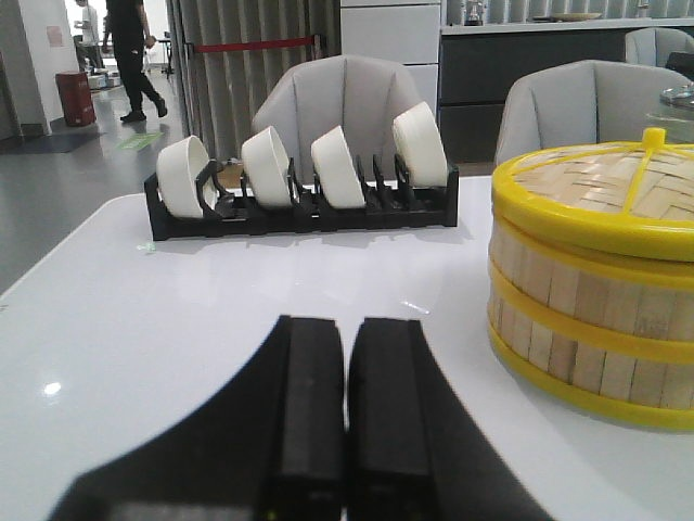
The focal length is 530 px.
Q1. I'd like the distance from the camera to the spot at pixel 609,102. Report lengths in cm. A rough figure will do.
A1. The spot at pixel 609,102 sits 109 centimeters from the camera.

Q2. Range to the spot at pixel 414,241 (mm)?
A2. Along the camera's viewing axis, the spot at pixel 414,241 is 670 millimeters out.

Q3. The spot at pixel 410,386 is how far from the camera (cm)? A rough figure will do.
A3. Seen from the camera, the spot at pixel 410,386 lies at a depth of 9 centimeters.

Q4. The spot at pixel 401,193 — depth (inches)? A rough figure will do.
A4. In camera coordinates, the spot at pixel 401,193 has a depth of 30 inches.

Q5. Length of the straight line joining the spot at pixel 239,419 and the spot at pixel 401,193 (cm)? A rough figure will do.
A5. A straight line from the spot at pixel 239,419 to the spot at pixel 401,193 would be 70 centimeters long.

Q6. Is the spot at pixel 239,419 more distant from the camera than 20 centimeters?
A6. nope

